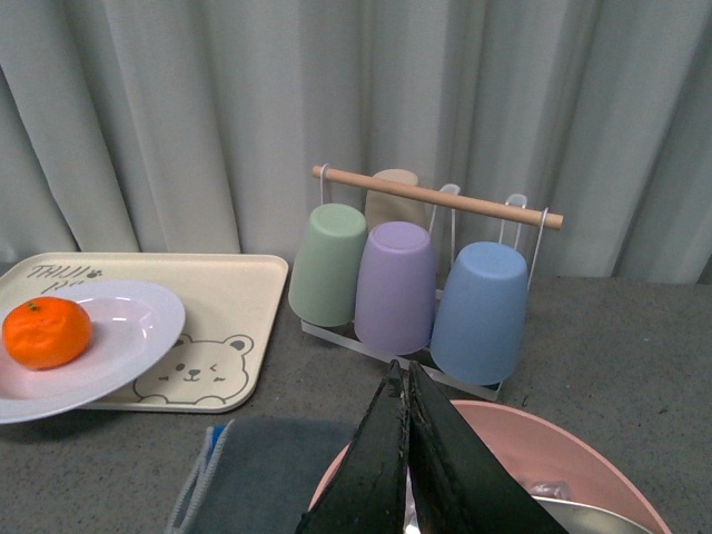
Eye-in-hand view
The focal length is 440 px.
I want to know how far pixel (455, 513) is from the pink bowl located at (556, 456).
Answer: 26 cm
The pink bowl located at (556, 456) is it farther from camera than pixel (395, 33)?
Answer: no
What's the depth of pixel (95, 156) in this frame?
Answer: 55 cm
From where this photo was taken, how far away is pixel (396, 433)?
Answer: 8 cm
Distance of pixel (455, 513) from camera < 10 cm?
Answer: yes
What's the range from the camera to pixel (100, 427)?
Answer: 41 cm
